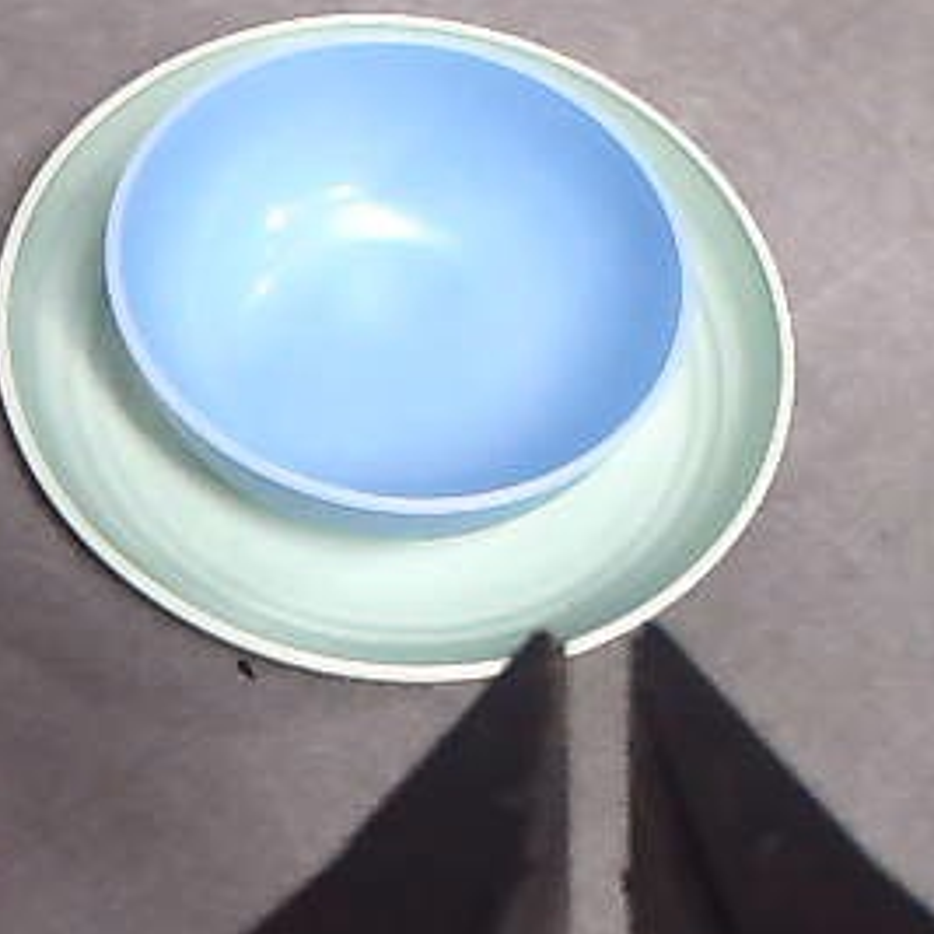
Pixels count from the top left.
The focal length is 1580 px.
<question>Before grasping, the arm should get the green plate seen at (306, 592) into the image centre. Should the camera yaw right or left?</question>
<answer>left</answer>
<question>Between the green plate seen at (306, 592) and the image centre, which has the smaller pixel x-coordinate, the object or the centre?</question>
<answer>the object</answer>
